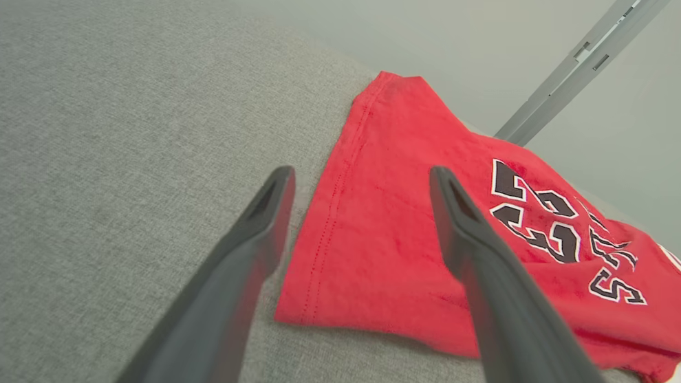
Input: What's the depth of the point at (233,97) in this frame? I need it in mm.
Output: approx. 253 millimeters
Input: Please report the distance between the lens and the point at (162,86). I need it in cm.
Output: approx. 23.2 centimeters
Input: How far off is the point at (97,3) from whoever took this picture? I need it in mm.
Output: approx. 277 millimeters
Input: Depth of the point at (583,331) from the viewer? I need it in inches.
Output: approx. 8.7 inches
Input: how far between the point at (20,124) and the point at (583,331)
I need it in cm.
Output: approx. 35.8 centimeters
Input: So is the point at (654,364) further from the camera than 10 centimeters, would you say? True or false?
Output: true
